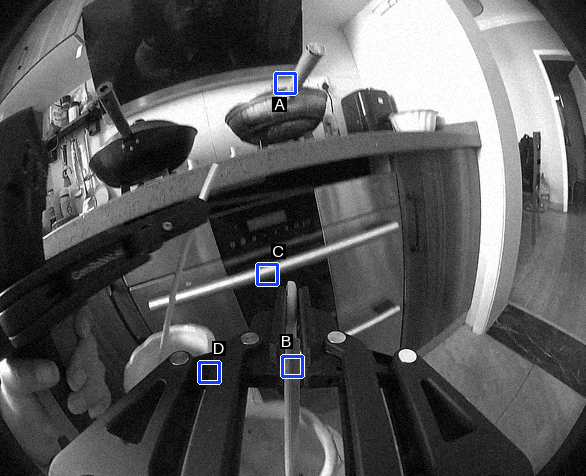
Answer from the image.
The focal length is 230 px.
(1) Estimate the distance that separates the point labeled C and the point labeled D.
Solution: 29.3 cm
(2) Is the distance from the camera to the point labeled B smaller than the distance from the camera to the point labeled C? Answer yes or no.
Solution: Yes
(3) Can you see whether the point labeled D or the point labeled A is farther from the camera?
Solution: The point labeled A
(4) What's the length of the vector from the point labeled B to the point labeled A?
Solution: 106.0 cm
